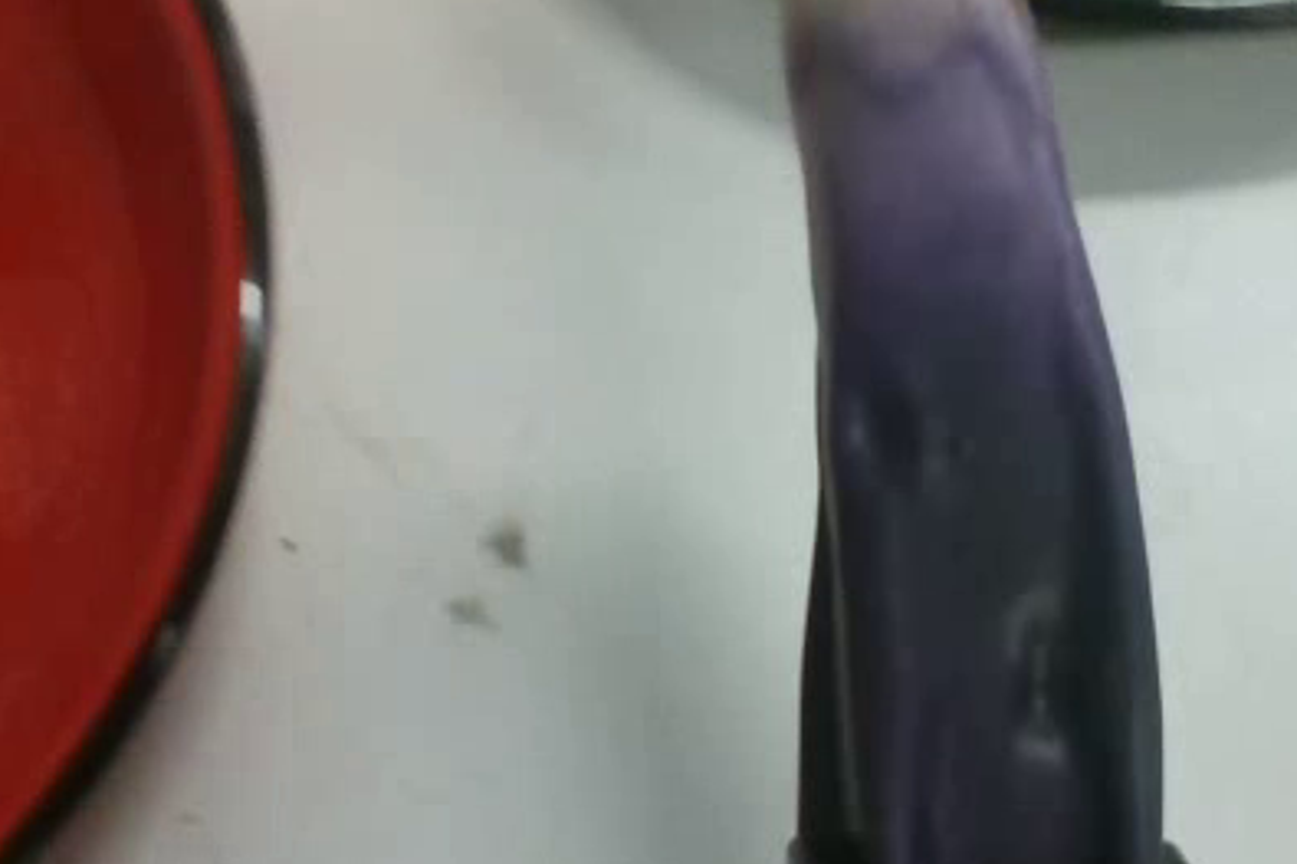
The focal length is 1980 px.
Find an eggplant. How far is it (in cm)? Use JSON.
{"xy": [983, 625], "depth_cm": 15.7}
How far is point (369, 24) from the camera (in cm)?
30.5
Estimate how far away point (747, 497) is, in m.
0.282
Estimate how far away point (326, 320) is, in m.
0.293
